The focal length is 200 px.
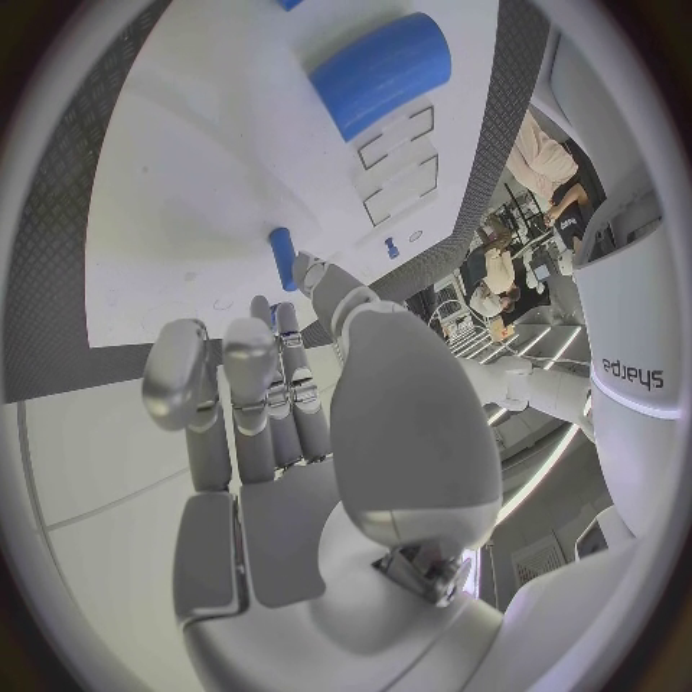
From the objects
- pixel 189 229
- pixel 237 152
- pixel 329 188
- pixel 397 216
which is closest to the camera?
pixel 237 152

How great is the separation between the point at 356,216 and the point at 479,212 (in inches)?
10.67

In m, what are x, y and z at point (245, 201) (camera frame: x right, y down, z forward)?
(-0.062, -0.077, 0.106)

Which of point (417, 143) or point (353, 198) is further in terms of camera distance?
point (353, 198)

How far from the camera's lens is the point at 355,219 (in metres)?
0.171

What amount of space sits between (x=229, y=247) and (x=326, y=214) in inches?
3.28

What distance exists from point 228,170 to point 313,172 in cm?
5.6

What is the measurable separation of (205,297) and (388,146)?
0.190m

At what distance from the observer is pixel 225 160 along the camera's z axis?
0.076 m

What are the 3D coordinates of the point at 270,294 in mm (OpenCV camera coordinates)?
(-84, -49, 224)

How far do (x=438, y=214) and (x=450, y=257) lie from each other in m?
0.291

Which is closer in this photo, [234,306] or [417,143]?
[417,143]

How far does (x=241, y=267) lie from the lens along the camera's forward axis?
15.8 centimetres

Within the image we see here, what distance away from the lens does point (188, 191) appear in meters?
0.076

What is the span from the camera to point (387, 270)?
32.1cm

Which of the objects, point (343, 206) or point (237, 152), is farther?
point (343, 206)

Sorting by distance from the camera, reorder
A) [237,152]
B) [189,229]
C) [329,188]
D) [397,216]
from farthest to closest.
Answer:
1. [397,216]
2. [329,188]
3. [189,229]
4. [237,152]

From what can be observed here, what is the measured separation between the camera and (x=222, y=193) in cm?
9.2

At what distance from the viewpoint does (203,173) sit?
7.5cm

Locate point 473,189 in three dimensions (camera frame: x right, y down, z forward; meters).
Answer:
(0.184, -0.170, 0.193)

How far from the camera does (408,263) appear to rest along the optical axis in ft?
1.192

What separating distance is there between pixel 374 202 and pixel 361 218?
0.84 inches

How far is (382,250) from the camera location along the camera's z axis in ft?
0.814
